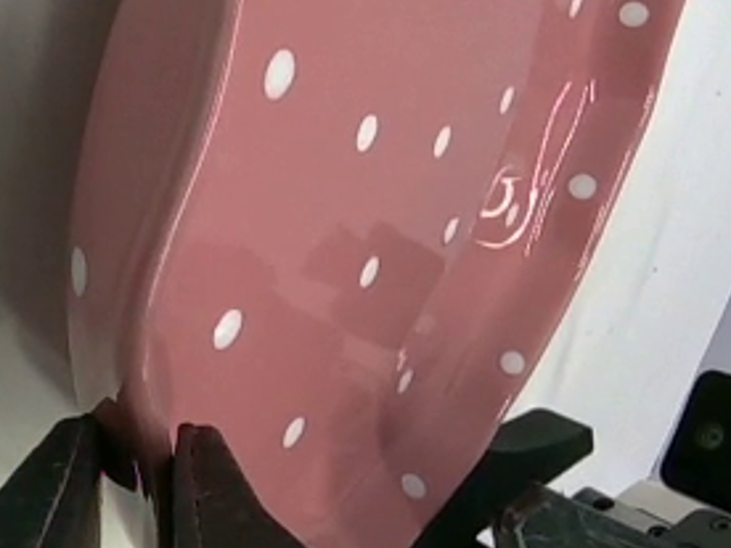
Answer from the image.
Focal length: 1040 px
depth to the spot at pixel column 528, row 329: 0.25 meters
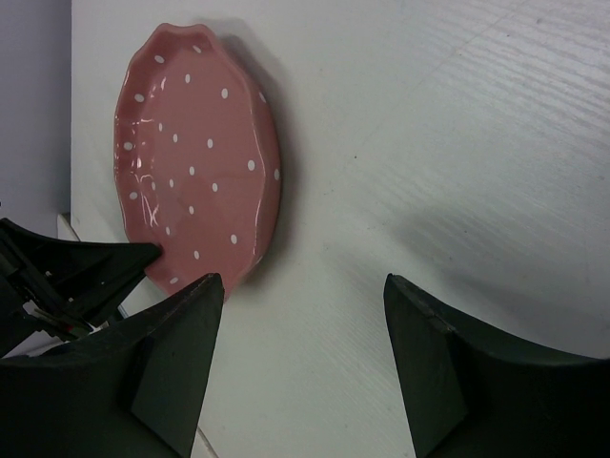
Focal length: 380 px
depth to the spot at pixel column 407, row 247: 0.18 meters
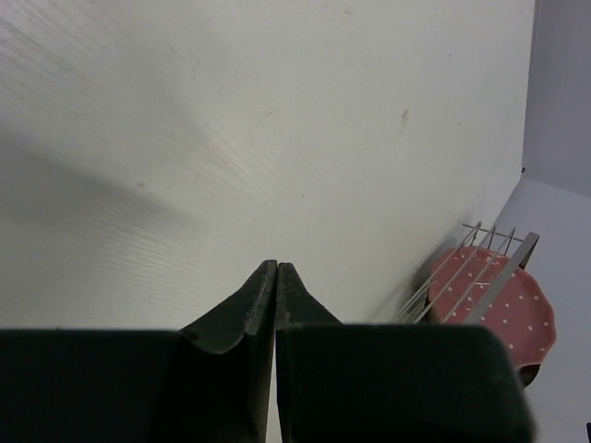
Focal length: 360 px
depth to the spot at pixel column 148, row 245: 0.19 meters
